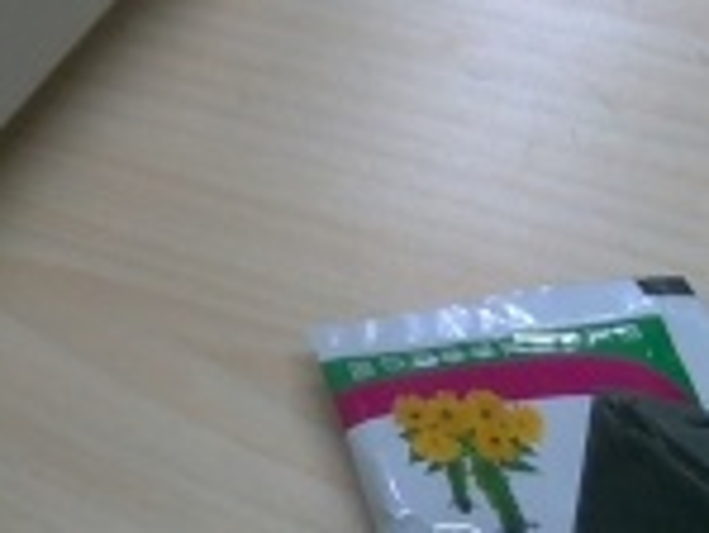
Is the spot at (368, 2) more in the foreground than the spot at (506, 516)?
A) Yes
B) No
B) No
Kindly provide the distance between the sachet at (525, 525) and the spot at (59, 292).
A) 9.1 centimeters
B) 16.7 centimeters
C) 30.6 centimeters
D) 5.0 centimeters
A) 9.1 centimeters
In this picture, how far from the camera is the sachet at (525, 525)?
A) 31.5 centimeters
B) 15.6 centimeters
C) 10.9 centimeters
D) 22.1 centimeters
B) 15.6 centimeters
I'm checking: the spot at (635, 359) further than 30 centimeters from the camera?
A) No
B) Yes
A) No
When you look at this picture and think about how far things are from the camera, which would you say is nearer, the spot at (59, 292) or the spot at (625, 202)?
A) the spot at (625, 202)
B) the spot at (59, 292)
B) the spot at (59, 292)
What distance is the spot at (511, 145) from the camera at?
A) 22.3 centimeters
B) 14.5 centimeters
A) 22.3 centimeters
Using depth, how far is the spot at (635, 359) from the spot at (573, 145)?
A) 6.1 centimeters
B) 2.0 centimeters
C) 1.2 centimeters
D) 3.5 centimeters
A) 6.1 centimeters
